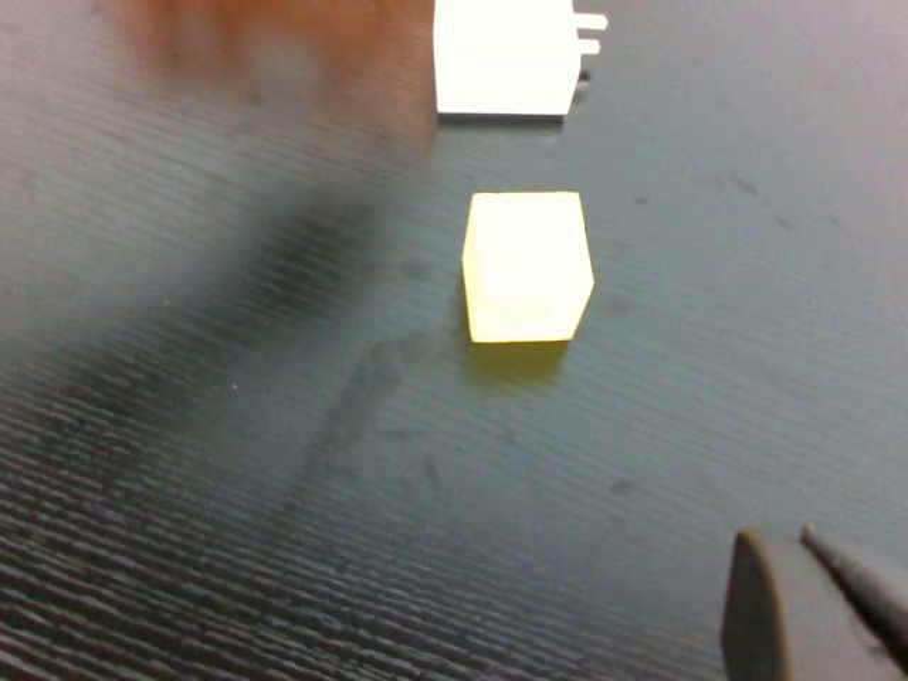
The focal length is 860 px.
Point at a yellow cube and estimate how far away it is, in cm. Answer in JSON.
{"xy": [525, 268], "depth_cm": 27.4}
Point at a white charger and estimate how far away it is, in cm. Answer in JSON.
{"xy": [504, 58], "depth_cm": 34.0}
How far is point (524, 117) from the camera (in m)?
0.36
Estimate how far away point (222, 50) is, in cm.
35.5
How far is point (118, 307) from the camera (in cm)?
29.2
